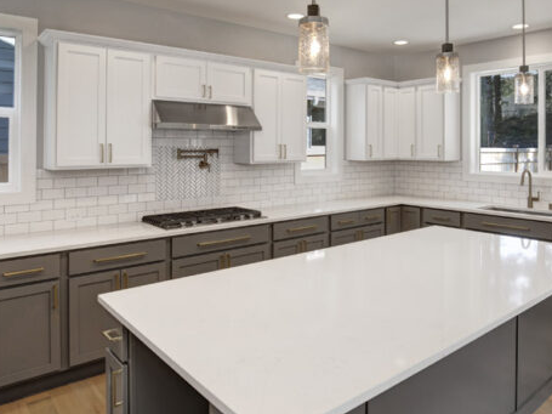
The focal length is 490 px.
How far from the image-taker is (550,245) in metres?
2.83

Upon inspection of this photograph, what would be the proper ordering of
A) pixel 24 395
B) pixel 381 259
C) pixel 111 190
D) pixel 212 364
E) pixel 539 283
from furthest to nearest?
1. pixel 111 190
2. pixel 24 395
3. pixel 381 259
4. pixel 539 283
5. pixel 212 364

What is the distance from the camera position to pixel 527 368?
2.56 meters

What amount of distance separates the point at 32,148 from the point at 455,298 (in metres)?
3.10

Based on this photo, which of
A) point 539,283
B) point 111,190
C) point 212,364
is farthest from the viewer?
point 111,190

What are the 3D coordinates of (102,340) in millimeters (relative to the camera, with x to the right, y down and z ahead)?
(-1139, 883, 3480)

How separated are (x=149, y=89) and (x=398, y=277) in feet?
8.28

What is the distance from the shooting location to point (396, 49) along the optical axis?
5536 millimetres

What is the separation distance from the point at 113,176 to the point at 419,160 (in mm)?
3427

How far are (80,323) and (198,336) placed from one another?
2.05 m

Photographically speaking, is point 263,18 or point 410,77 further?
point 410,77

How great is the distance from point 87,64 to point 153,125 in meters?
0.61

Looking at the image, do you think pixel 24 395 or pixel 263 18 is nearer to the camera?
pixel 24 395

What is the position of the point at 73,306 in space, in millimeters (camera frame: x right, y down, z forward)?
(-1277, 629, 3346)

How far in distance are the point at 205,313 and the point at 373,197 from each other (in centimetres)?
432

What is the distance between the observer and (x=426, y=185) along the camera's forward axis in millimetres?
5746

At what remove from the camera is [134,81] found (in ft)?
12.4

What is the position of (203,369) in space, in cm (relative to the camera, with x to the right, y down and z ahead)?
(-19, 44, 139)

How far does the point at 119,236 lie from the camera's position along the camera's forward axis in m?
3.55

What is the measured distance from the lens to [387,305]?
1.87m

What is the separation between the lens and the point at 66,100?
3506 mm

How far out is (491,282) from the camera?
6.98ft

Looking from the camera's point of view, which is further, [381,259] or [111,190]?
[111,190]
